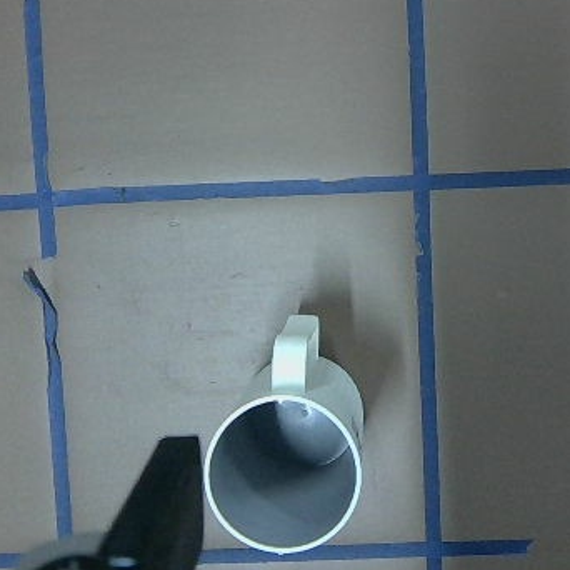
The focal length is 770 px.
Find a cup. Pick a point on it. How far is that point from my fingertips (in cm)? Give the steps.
Where the fingertips would meet: at (431, 455), depth ~ 16.0 cm
Cup: at (284, 465), depth ~ 48.3 cm
Ahead = object depth - fingertip depth = 48.3 - 16.0 = 32.3 cm
Right of the fingertips ~ -6.7 cm
Down from the fingertips ~ 12.2 cm
Distance = sqrt(ahead**2 + right**2 + down**2) = sqrt(32.3**2 + (-6.7)**2 + 12.2**2) = 35.2 cm
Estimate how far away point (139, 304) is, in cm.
49.6
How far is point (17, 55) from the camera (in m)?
0.49
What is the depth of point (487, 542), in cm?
50.0
